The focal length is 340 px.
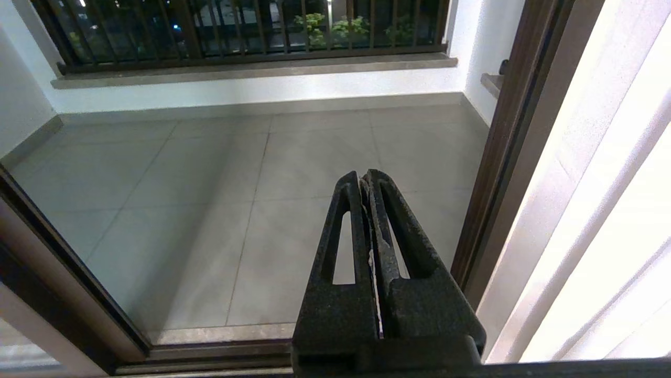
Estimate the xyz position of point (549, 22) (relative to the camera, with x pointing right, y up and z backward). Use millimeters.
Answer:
(307, 244, -479)

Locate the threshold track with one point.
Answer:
[209,349]

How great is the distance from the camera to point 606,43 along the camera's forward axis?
429 mm

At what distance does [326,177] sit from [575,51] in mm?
1038

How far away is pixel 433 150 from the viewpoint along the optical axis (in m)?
1.488

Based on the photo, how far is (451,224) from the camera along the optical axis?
121.5 centimetres

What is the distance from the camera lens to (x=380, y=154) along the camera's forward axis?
4.903 ft

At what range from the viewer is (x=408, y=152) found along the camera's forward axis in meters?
1.486

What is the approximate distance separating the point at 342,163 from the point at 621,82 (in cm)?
110.7

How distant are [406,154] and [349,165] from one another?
254 millimetres

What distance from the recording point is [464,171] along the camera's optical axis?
139.1 cm

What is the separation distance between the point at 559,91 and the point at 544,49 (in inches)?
2.61

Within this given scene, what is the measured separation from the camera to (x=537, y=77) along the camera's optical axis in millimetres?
527

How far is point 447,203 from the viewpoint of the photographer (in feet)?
4.194

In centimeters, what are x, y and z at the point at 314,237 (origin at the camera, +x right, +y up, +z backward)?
(-8.4, -16.8, -122.5)
